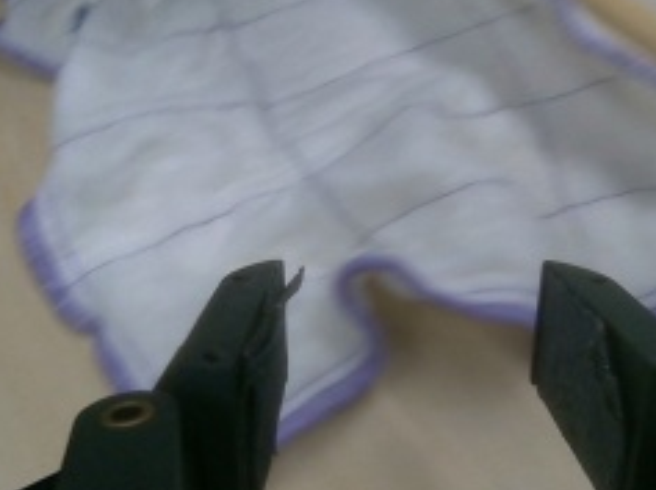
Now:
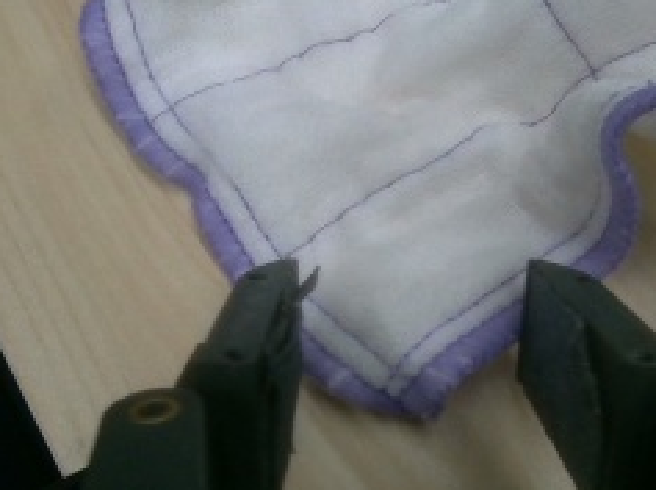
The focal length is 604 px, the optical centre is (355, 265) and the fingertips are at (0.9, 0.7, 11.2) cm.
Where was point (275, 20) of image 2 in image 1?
[157, 211]
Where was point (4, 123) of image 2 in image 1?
out of view
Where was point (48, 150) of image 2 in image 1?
out of view
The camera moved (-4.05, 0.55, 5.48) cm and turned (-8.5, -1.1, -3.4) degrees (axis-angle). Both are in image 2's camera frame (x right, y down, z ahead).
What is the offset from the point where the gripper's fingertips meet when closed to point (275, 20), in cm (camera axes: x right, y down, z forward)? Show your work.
Same point in image 1: (157, 211)
Lens distortion: small
Without the rotation = (157, 211) rotated by (8.5, 1.1, 3.4) degrees = (171, 108)
Shift in x = 171 - 275 = -104 px
Pixels from centre = 171 - 355 = -184 px
Depth = (focal length · move right - pixels from centre · move ahead) / shift = (604 · (-4.05) - (-184) · 5.48) / (-104) = (-2446.2 - (-1008.32)) / (-104) = -1437.88 / (-104) = 13.8 cm
Right of the camera = (x - centre x) · depth / focal length = (275 - 355) · 13.8 / 604 = -1.8 cm
Down from the camera = (y - centre y) · depth / focal length = (20 - 265) · 13.8 / 604 = -5.6 cm
Offset = (right, down, depth) - fingertips = (-1.8, -5.6, 13.8) - (0.9, 0.7, 11.2) = (-2.7, -6.3, 2.6) cm
If I closed now, would that point be between the fingertips? no
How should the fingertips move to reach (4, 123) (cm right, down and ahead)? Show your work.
Same point in image 1: out of view, so can't triangulate
Depth ≈ 13.5 cm
Right of the camera = (x - centre x) · depth / focal length = (4 - 355) · 13.5 / 604 = -7.8 cm
Down from the camera = (y - centre y) · depth / focal length = (123 - 265) · 13.5 / 604 = -3.2 cm
Offset = (right, down, depth) - fingertips = (-7.8, -3.2, 13.5) - (0.9, 0.7, 11.2) = (-8.7, -3.9, 2.3) cm
If I closed now, would that point be between the fingertips? no
